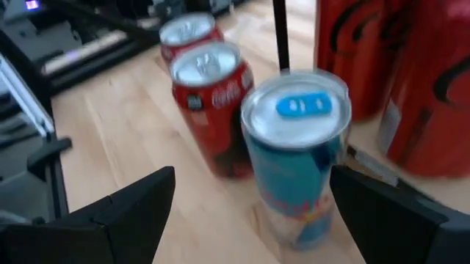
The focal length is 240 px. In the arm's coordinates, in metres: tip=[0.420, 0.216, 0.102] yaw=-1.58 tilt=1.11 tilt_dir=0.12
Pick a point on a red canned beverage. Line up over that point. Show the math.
Red canned beverage: at (211, 70)
Going straight down, the gripper lands at: (269, 219)
Gap right in the picture: about -0.027 m
Gap up in the picture: about 0.087 m
Picture right, in the arm's axes = (cos(yaw), sin(yaw)) = (cos(-1.58), sin(-1.58)) = (-0.009, -1.000)
Picture up, in the arm's axes = (-sin(yaw), cos(yaw)) = (1.000, -0.009)
Move = gap right * picture right + gap up * picture up = -0.027 * (-0.009, -1.000) + 0.087 * (1.000, -0.009) = (0.087, 0.026) m
New position = tip + move = (0.420, 0.216) + (0.087, 0.026) = (0.507, 0.242) m
Length of the move = sqrt(0.087^2 + 0.026^2) = 0.091 m
Lined up before moving (within 0.02 m)? 0.091 >= 0.02, so no
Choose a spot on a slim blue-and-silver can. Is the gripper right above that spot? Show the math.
Slim blue-and-silver can: at (296, 109)
Going straight down, the gripper lands at: (269, 219)
Gap right in the picture: about 0.023 m
Gap up in the picture: about 0.022 m
Picture right, in the arm's axes = (cos(yaw), sin(yaw)) = (cos(-1.58), sin(-1.58)) = (-0.009, -1.000)
Picture up, in the arm's axes = (-sin(yaw), cos(yaw)) = (1.000, -0.009)
Move = gap right * picture right + gap up * picture up = 0.023 * (-0.009, -1.000) + 0.022 * (1.000, -0.009) = (0.022, -0.023) m
New position = tip + move = (0.420, 0.216) + (0.022, -0.023) = (0.442, 0.193) m
Length of the move = sqrt(0.022^2 + (-0.023)^2) = 0.032 m
Lined up (within 0.02 m)? 0.032 >= 0.02, so no
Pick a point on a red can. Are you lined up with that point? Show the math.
Red can: at (364, 25)
Going straight down, the gripper lands at: (269, 219)
Gap right in the picture: about 0.075 m
Gap up in the picture: about 0.089 m
Picture right, in the arm's axes = (cos(yaw), sin(yaw)) = (cos(-1.58), sin(-1.58)) = (-0.009, -1.000)
Picture up, in the arm's axes = (-sin(yaw), cos(yaw)) = (1.000, -0.009)
Move = gap right * picture right + gap up * picture up = 0.075 * (-0.009, -1.000) + 0.089 * (1.000, -0.009) = (0.088, -0.076) m
New position = tip + move = (0.420, 0.216) + (0.088, -0.076) = (0.508, 0.140) m
Length of the move = sqrt(0.088^2 + (-0.076)^2) = 0.116 m
Lined up (within 0.02 m)? 0.116 >= 0.02, so no
